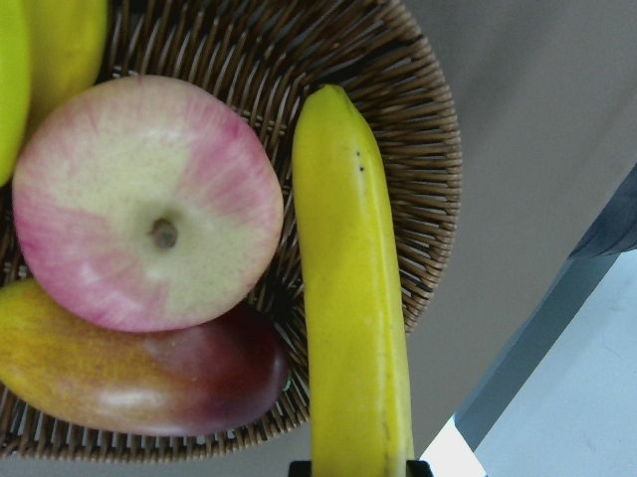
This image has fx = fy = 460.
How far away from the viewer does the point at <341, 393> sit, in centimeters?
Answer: around 13.7 cm
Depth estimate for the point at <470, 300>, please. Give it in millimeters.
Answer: around 280 mm
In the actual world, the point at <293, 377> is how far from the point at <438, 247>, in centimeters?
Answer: around 9.3 cm
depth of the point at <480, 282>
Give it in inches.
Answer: around 10.8 in
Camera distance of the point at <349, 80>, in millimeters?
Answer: around 183 mm
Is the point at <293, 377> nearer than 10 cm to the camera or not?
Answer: no
